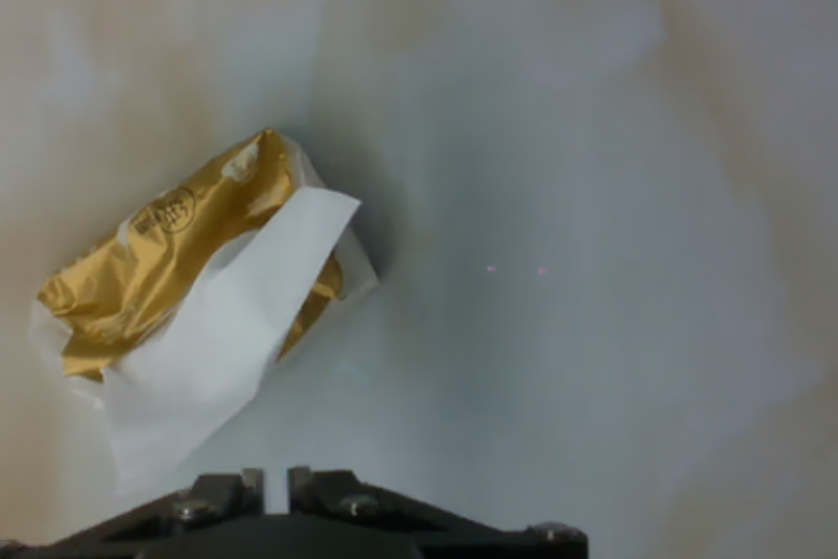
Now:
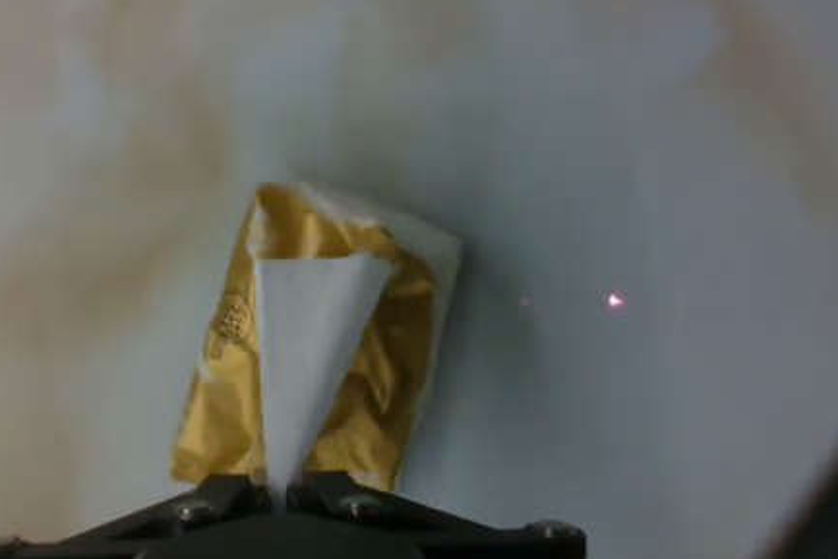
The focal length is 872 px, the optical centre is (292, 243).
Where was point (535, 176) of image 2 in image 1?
[493, 156]
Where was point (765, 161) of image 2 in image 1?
[694, 147]
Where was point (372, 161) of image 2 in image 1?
[346, 138]
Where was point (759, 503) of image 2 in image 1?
[681, 450]
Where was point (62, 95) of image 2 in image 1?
[53, 68]
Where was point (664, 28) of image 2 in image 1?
[611, 24]
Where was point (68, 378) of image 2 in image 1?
[55, 337]
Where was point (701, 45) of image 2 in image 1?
[642, 41]
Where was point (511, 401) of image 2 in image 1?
[467, 359]
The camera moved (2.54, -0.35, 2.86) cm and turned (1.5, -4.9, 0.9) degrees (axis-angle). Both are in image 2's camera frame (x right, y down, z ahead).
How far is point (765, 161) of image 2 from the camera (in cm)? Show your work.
Match in image 1: (694, 147)
Lens distortion: small
Corrected for the turn = (694, 147) rotated by (-1.5, 4.9, -0.9) degrees = (786, 159)
Parallax in x = 786 − 765 = 21 px
Pixels from centre = 786 − 292 = 494 px
Depth = (focal length × move right − pixels from centre × move ahead) ÷ parallax = (872 × 2.54 − 494 × 2.86) ÷ 21 = (2214.88 − 1412.84) ÷ 21 = 802.04 ÷ 21 = 38.2 cm
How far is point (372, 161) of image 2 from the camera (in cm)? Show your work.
Match in image 1: (346, 138)
Lens distortion: small
Corrected for the turn = (346, 138) rotated by (-1.5, 4.9, -0.9) degrees = (420, 159)
Parallax in x = 420 − 372 = 48 px
Pixels from centre = 420 − 292 = 128 px
Depth = (focal length × move right − pixels from centre × move ahead) ÷ parallax = (872 × 2.54 − 128 × 2.86) ÷ 48 = (2214.88 − 366.08) ÷ 48 = 1848.8 ÷ 48 = 38.5 cm
